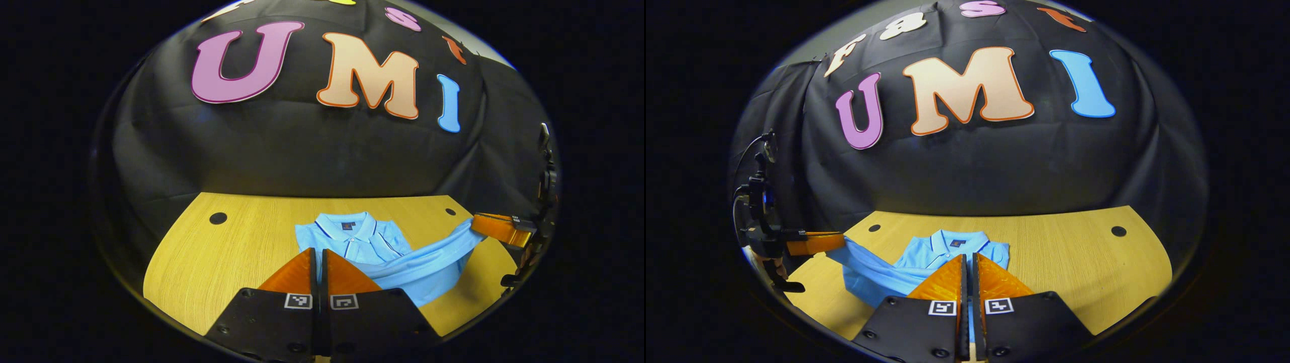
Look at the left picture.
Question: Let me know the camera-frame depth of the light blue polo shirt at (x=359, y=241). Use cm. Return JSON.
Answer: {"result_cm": 35.3}

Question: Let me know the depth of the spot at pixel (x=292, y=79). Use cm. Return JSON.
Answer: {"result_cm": 30.3}

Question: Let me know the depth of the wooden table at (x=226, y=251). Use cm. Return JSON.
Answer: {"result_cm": 27.7}

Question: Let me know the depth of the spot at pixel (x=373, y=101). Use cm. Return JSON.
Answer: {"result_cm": 35.0}

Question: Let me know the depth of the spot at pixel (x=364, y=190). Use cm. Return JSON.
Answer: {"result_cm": 52.1}

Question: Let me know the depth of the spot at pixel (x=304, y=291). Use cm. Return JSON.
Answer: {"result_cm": 7.4}

